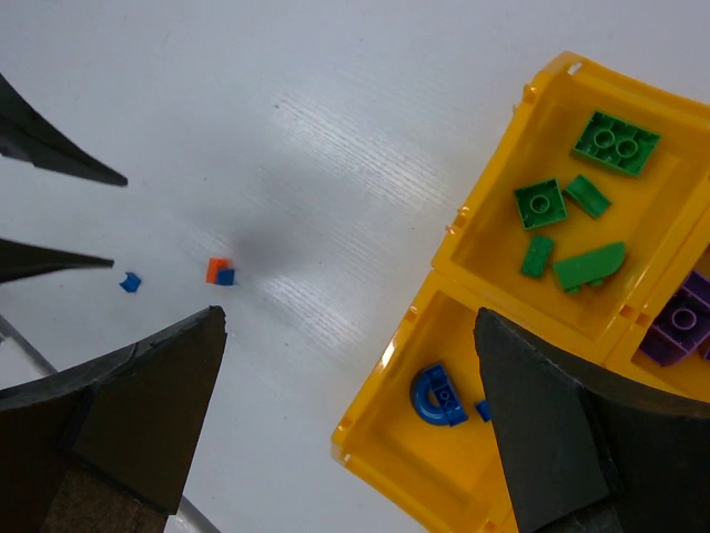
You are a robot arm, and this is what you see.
Query: To tap the small blue brick at (225, 274) on the edge farthest from the gripper, which edge should the gripper aim for, right or left as seen by the camera?
(A) left (B) right
Result: (A)
Query: Would shoving the small green plastic brick at (615, 143) rightward bring it closer to the middle of the picture?
(A) no (B) yes
Result: (A)
Query: If you average the pixel positions of the small green plastic brick at (615, 143) and the small blue brick at (225, 274), is the result to the right or left of the small blue brick at (225, 274)?
(A) right (B) left
Result: (A)
Query: With y measured downward from the top of the image, whose center has the lower y number, the small blue brick at (225, 274) or the small green plastic brick at (615, 143)?
(A) the small blue brick (B) the small green plastic brick
Result: (B)
